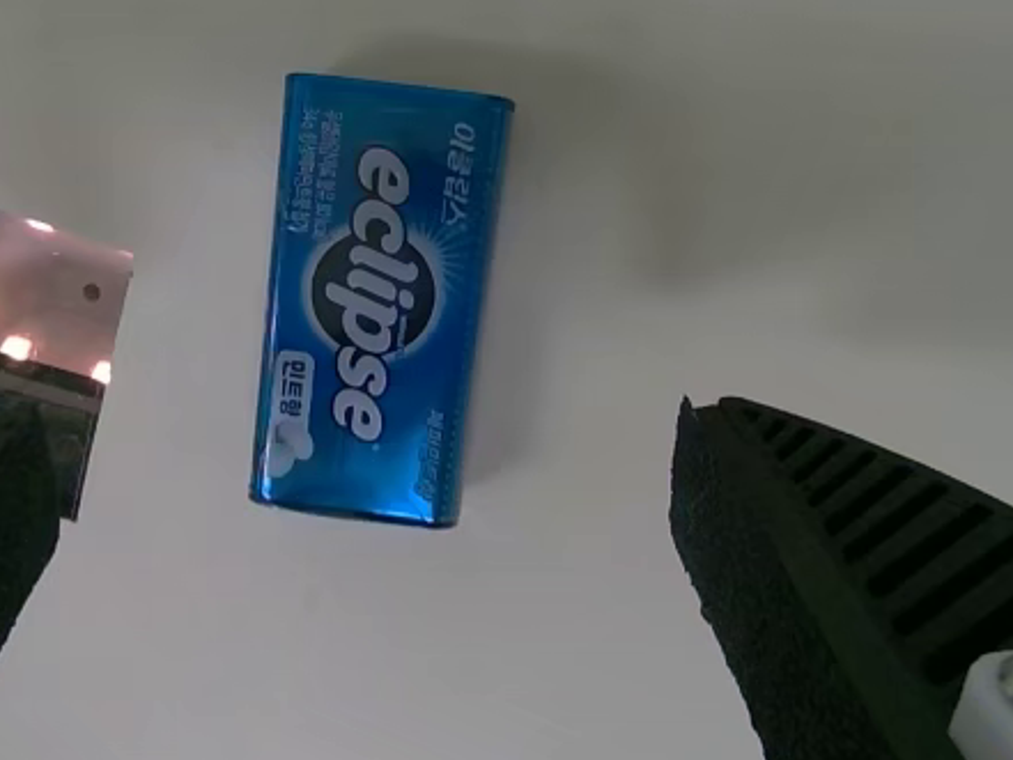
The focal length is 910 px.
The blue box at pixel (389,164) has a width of 3.7 cm.
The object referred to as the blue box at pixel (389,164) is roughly 7.5 cm long.
